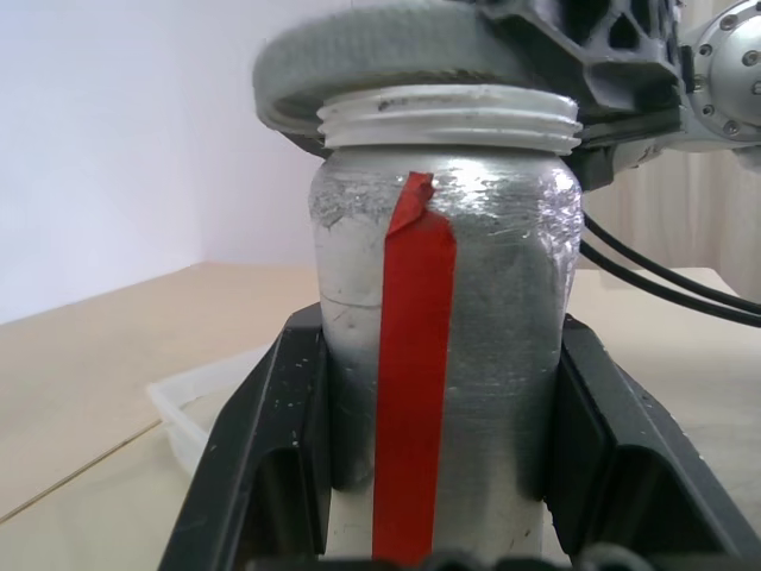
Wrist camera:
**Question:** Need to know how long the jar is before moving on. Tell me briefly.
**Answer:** It comes to about 2.7 in.

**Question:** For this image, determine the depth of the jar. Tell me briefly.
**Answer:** Depth: 2.5 in.

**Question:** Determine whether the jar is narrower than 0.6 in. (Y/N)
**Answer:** N.

